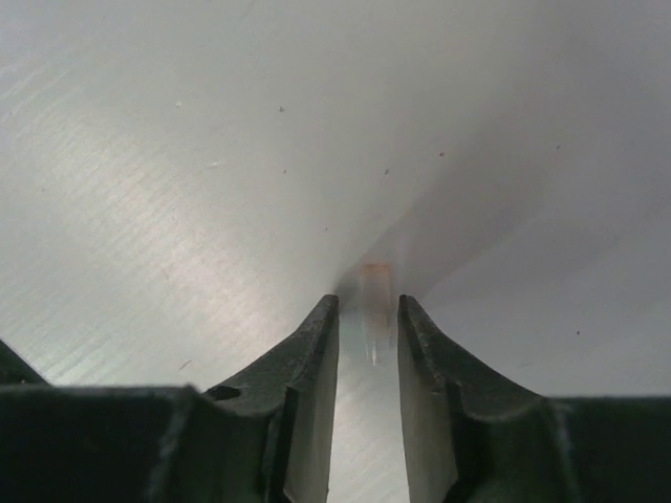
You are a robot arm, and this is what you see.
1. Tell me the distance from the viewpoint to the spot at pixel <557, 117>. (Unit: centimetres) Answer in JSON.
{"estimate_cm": 13.7}
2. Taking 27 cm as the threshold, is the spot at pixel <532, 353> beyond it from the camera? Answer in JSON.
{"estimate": false}
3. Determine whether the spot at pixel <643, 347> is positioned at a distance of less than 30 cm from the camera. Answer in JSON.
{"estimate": true}
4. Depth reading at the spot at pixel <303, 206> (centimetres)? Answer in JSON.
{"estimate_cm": 14.6}
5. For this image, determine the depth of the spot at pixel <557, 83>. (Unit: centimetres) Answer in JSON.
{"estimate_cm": 13.5}
